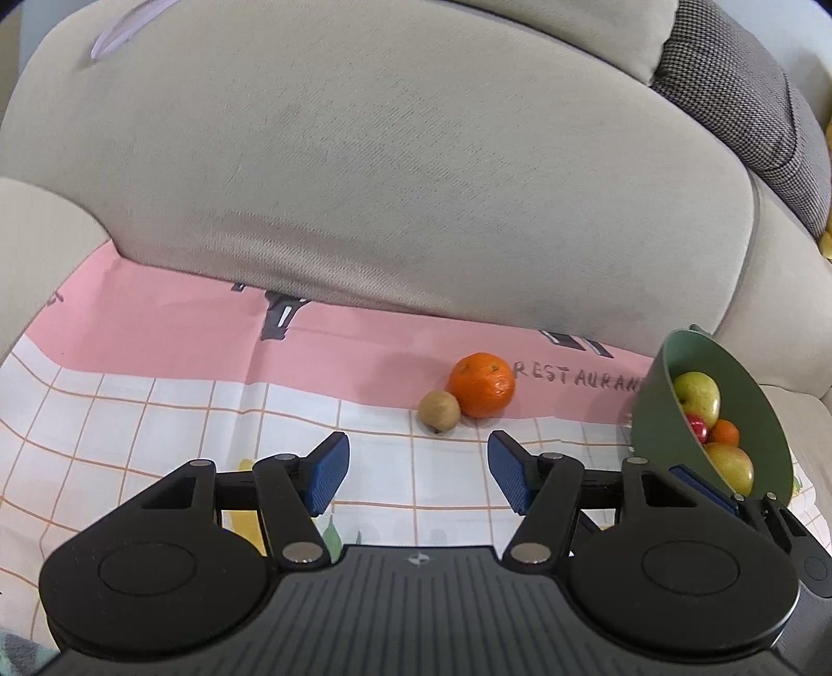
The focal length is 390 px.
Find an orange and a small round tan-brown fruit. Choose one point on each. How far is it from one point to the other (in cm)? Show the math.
Orange: at (481, 381), depth ~ 25.9 cm
Small round tan-brown fruit: at (440, 412), depth ~ 24.9 cm
Difference in the image plane ~ 3.4 cm
Depth difference = 25.9 - 24.9 = 1.0 cm
Total distance = sqrt(difference in the image plane**2 + depth difference**2) = sqrt(3.4**2 + 1.0**2) = 3.5 cm
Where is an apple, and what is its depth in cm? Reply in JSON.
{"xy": [697, 393], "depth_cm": 28.9}
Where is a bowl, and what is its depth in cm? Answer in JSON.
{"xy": [663, 437], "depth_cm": 24.0}
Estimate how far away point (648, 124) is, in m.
0.30
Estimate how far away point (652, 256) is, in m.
0.36
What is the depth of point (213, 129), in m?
0.25
